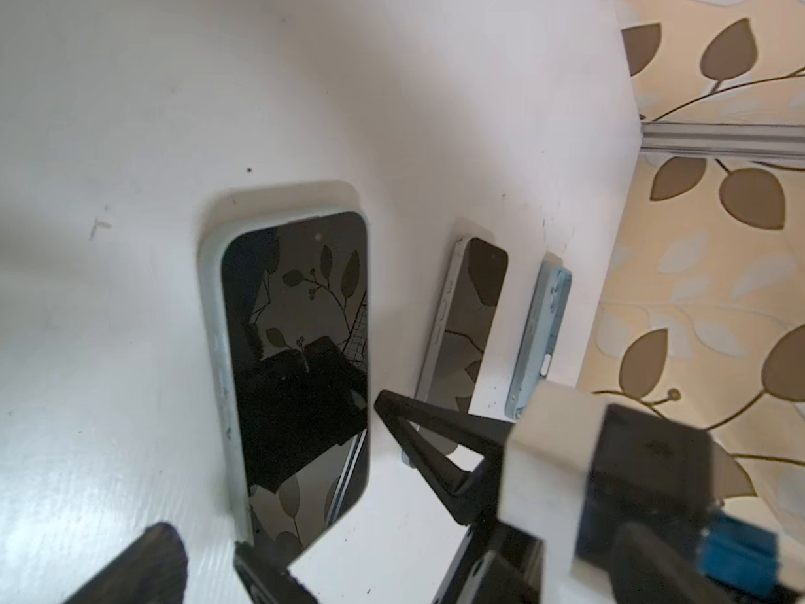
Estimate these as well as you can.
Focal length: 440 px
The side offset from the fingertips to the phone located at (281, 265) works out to 1.6 inches to the left.
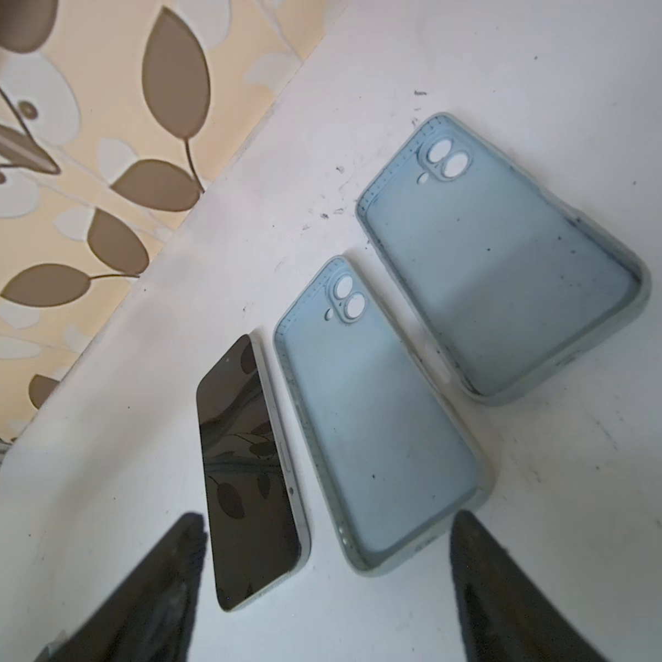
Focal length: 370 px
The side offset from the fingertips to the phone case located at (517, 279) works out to 3.3 inches to the right.
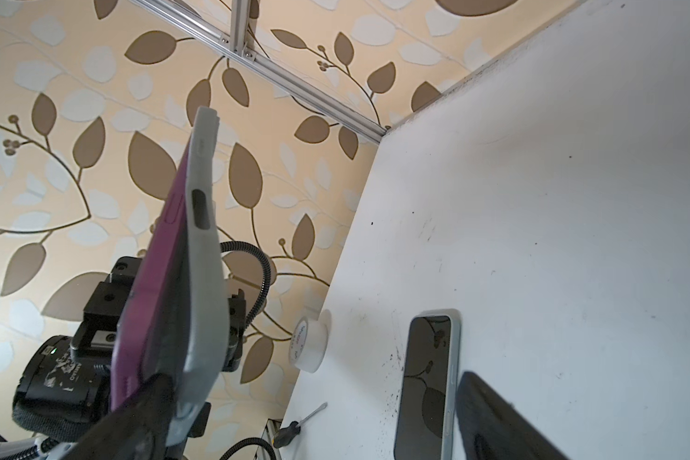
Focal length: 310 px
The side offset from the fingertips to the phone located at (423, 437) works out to 4.5 inches to the right.
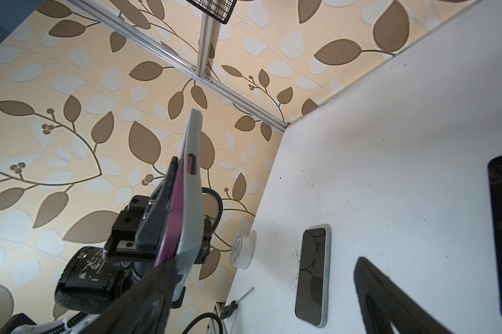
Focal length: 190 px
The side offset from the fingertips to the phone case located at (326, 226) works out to 5.1 inches to the right.
